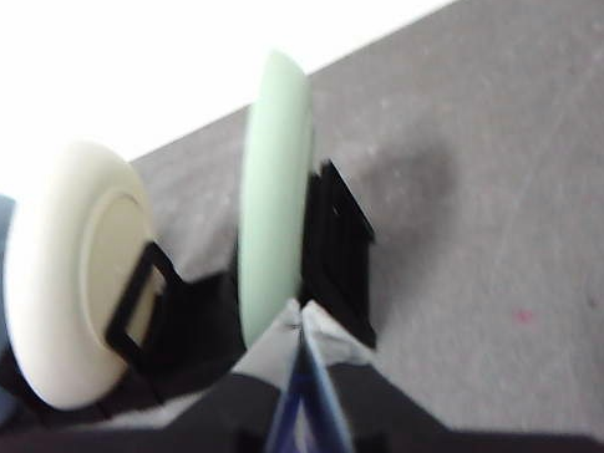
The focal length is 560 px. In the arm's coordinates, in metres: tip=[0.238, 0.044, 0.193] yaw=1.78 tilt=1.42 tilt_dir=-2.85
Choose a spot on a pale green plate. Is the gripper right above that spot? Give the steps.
Pale green plate: pixel (270, 196)
Where the gripper would land: below the image
Error right in the image: about -0.035 m
Error up in the image: about 0.147 m
Image right, in the arm's axes = (cos(yaw), sin(yaw)) = (cos(1.78), sin(1.78)) = (-0.208, 0.978)
Image up, in the arm's axes = (-sin(yaw), cos(yaw)) = (-0.978, -0.208)
Move = error right * image right + error up * image up = -0.035 * (-0.208, 0.978) + 0.147 * (-0.978, -0.208) = (-0.136, -0.065) m
Target = tip + move = (0.238, 0.044) + (-0.136, -0.065) = (0.102, -0.021) m
Distance to move = sqrt((-0.136)^2 + (-0.065)^2) = 0.151 m
Lined up (within 0.02 m)? 0.151 >= 0.02, so no
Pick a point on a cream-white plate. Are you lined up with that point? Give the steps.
Cream-white plate: pixel (75, 276)
Where the gripper would land: below the image
Error right in the image: about -0.188 m
Error up in the image: about 0.186 m
Image right, in the arm's axes = (cos(yaw), sin(yaw)) = (cos(1.78), sin(1.78)) = (-0.208, 0.978)
Image up, in the arm's axes = (-sin(yaw), cos(yaw)) = (-0.978, -0.208)
Move = error right * image right + error up * image up = -0.188 * (-0.208, 0.978) + 0.186 * (-0.978, -0.208) = (-0.143, -0.223) m
Target = tip + move = (0.238, 0.044) + (-0.143, -0.223) = (0.095, -0.179) m
Distance to move = sqrt((-0.143)^2 + (-0.223)^2) = 0.265 m
Lined up (within 0.02 m)? 0.265 >= 0.02, so no
